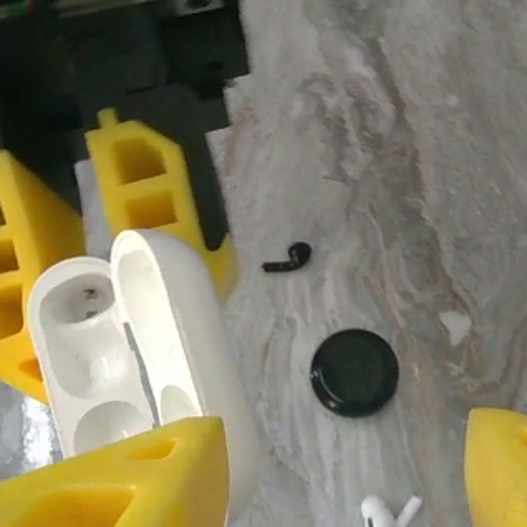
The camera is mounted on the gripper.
Input: In pixel coordinates where y counts downward from the top row, which of the black earbud seen at [289, 257] or the round black disc seen at [355, 373] has the larger y value? Return JSON.
Output: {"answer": "the round black disc"}
Input: Does the white fleck seen at [458, 327] come after or before the image centre in a right-to-left scan? Return JSON.
Output: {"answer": "before"}
Input: Suppose the white fleck seen at [458, 327] gets flicked horizontally so it leaves the picture as soon as possible. Does it go right or left? Return JSON.
Output: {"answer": "right"}
Input: To reach the white earbud seen at [388, 517] starting at the black earbud seen at [289, 257], which would be the wrong way to move in the image, left or right? Return JSON.
Output: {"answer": "left"}
Input: On which side should I place a label so it stays clear of the case seen at [140, 335], right or left? Return JSON.
Output: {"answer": "right"}
Input: Suppose the image is rotated so its left edge becomes the top edge. Would the white earbud seen at [388, 517] be below or above the black earbud seen at [289, 257]? Return JSON.
Output: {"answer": "below"}
